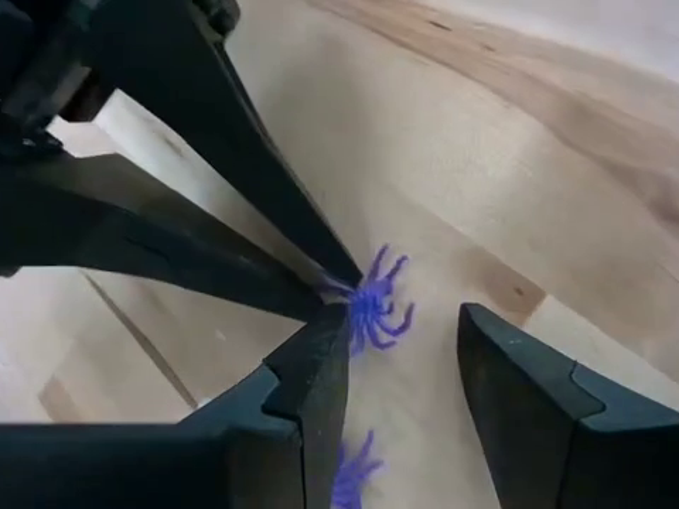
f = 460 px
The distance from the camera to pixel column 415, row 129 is 12.2 cm.
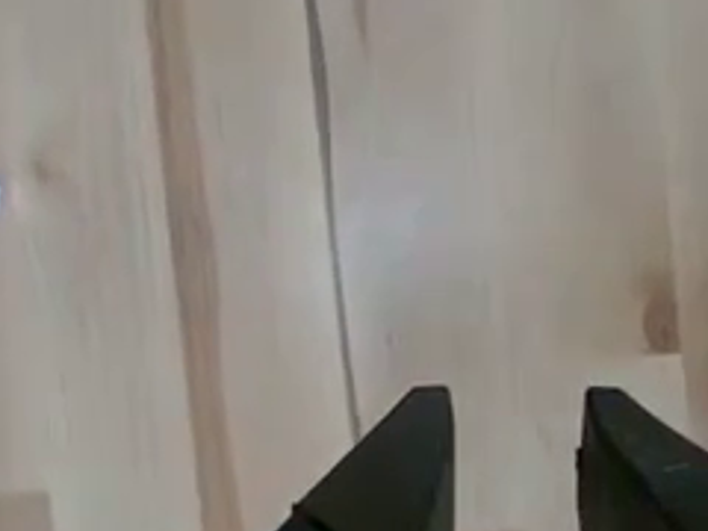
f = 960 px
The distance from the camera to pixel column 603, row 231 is 23.9 cm.
